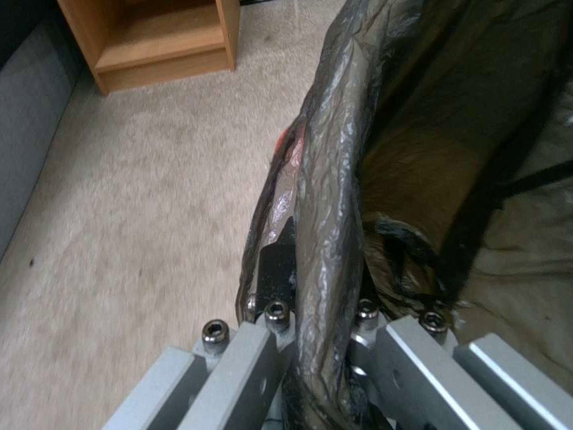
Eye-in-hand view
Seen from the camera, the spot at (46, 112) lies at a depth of 30.4 inches.
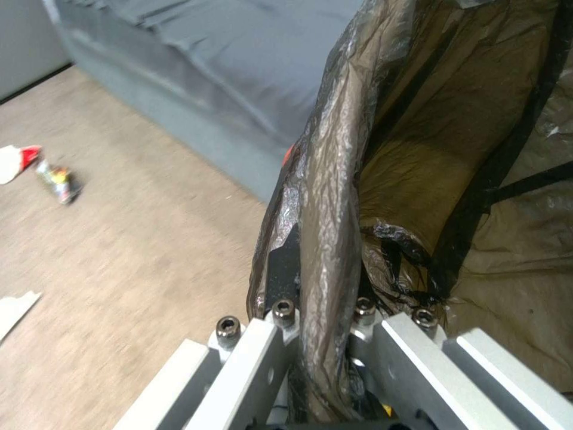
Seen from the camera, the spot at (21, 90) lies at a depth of 48.8 inches.
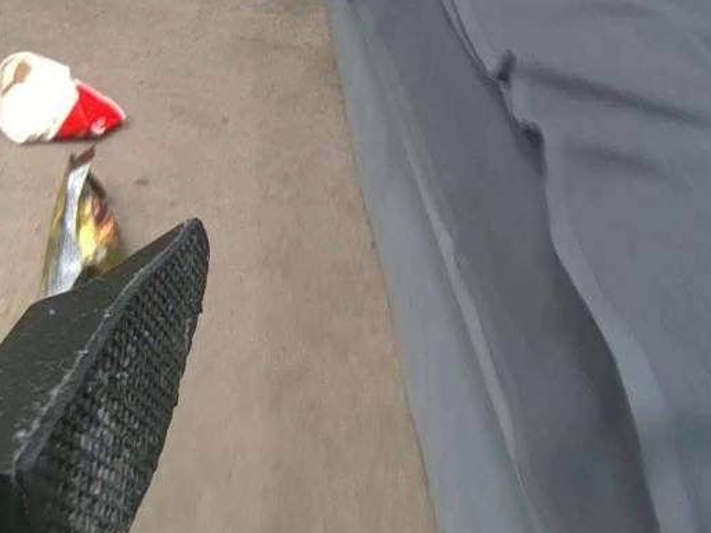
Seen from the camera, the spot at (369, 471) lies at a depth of 23.2 inches.
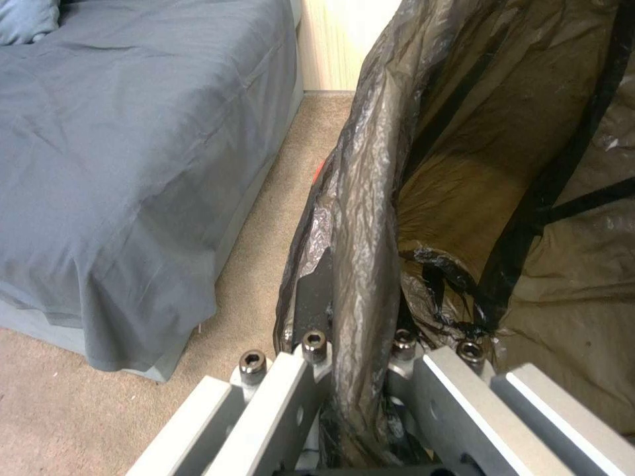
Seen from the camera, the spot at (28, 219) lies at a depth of 14.9 inches.
